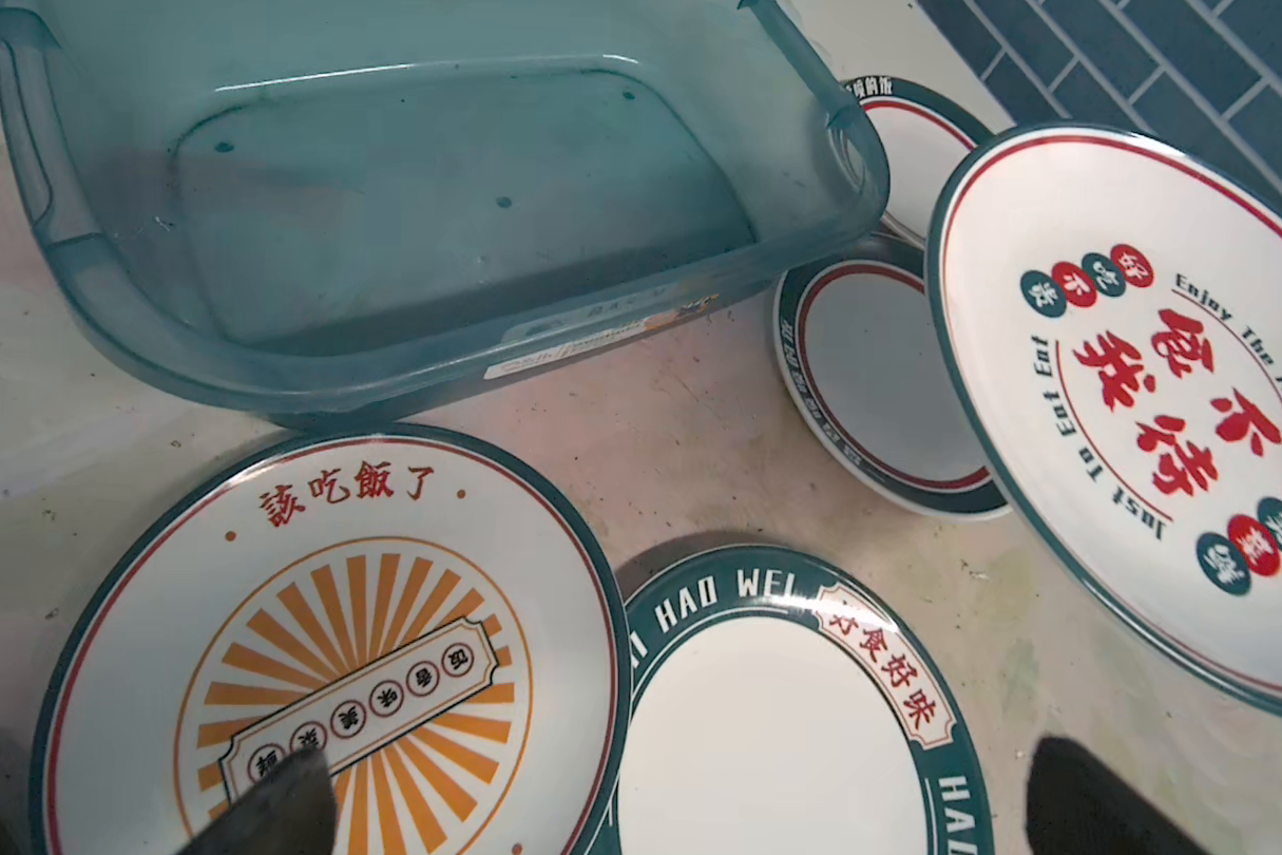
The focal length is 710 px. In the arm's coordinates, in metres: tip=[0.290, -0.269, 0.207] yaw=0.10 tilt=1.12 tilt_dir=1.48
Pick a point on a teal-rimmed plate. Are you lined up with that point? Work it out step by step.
Teal-rimmed plate: at (800, 817)
Spot straight below the gripper: (477, 836)
Offset right in the picture ≈ 0.126 m
Offset up in the picture ≈ 0.008 m
Picture right, in the arm's axes = (cos(yaw), sin(yaw)) = (cos(0.10), sin(0.10)) = (0.995, 0.100)
Picture up, in the arm's axes = (-sin(yaw), cos(yaw)) = (-0.100, 0.995)
Move = offset right × picture right + offset up × picture up = 0.126 × (0.995, 0.100) + 0.008 × (-0.100, 0.995) = (0.125, 0.021) m
New position = tip + move = (0.290, -0.269) + (0.125, 0.021) = (0.415, -0.248) m
Distance to move = √(0.125² + 0.021²) = 0.127 m
Lined up (within 0.02 m)? 0.127 ≥ 0.02, so no
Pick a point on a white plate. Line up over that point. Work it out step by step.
White plate: at (370, 602)
Spot straight below the gripper: (477, 836)
Offset right in the picture ≈ -0.050 m
Offset up in the picture ≈ 0.068 m
Picture right, in the arm's axes = (cos(yaw), sin(yaw)) = (cos(0.10), sin(0.10)) = (0.995, 0.100)
Picture up, in the arm's axes = (-sin(yaw), cos(yaw)) = (-0.100, 0.995)
Move = offset right × picture right + offset up × picture up = -0.050 × (0.995, 0.100) + 0.068 × (-0.100, 0.995) = (-0.057, 0.063) m
New position = tip + move = (0.290, -0.269) + (-0.057, 0.063) = (0.233, -0.206) m
Distance to move = √((-0.057)² + 0.063²) = 0.085 m
Lined up before the move (within 0.02 m)? 0.085 ≥ 0.02, so no
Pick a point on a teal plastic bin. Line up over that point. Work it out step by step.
Teal plastic bin: at (413, 139)
Spot straight below the gripper: (477, 836)
Offset right in the picture ≈ -0.083 m
Offset up in the picture ≈ 0.291 m
Picture right, in the arm's axes = (cos(yaw), sin(yaw)) = (cos(0.10), sin(0.10)) = (0.995, 0.100)
Picture up, in the arm's axes = (-sin(yaw), cos(yaw)) = (-0.100, 0.995)
Move = offset right × picture right + offset up × picture up = -0.083 × (0.995, 0.100) + 0.291 × (-0.100, 0.995) = (-0.112, 0.281) m
New position = tip + move = (0.290, -0.269) + (-0.112, 0.281) = (0.178, 0.012) m
Distance to move = √((-0.112)² + 0.281²) = 0.302 m
Lined up before the move (within 0.02 m)? 0.302 ≥ 0.02, so no
